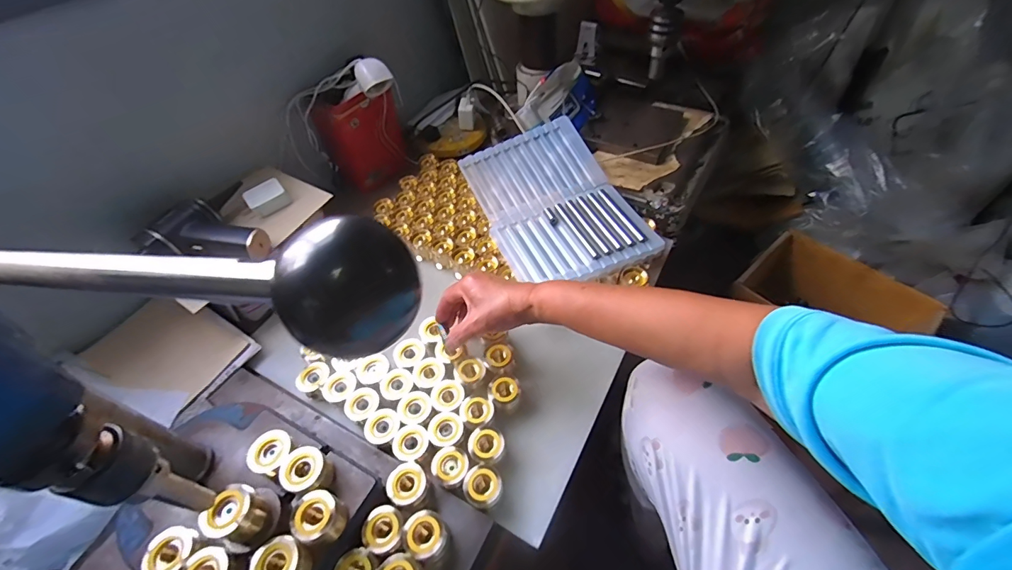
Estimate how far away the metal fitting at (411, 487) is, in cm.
45.2
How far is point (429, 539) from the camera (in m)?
0.409
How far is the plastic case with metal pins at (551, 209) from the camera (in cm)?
70.4
